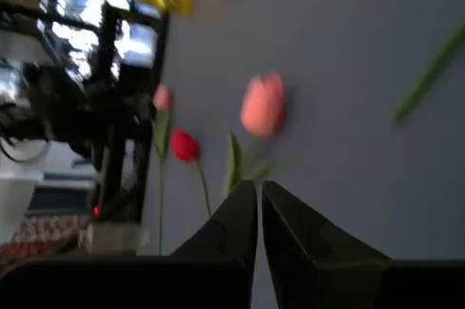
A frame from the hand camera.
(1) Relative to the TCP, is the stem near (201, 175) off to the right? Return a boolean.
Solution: false
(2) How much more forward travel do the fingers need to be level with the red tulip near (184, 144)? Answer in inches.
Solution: 11.6 inches more.
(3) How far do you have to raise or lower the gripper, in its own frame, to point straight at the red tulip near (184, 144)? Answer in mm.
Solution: Shift 98 millimeters down.
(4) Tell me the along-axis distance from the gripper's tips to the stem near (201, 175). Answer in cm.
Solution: About 27.6 centimeters along the axis.
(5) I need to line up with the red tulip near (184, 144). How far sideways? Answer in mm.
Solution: My estimate is 73 millimeters left.
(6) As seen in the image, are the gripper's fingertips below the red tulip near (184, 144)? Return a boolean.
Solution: True.
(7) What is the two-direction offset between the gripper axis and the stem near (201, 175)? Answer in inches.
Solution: You'd move 2.0 inches left and 5.3 inches down.
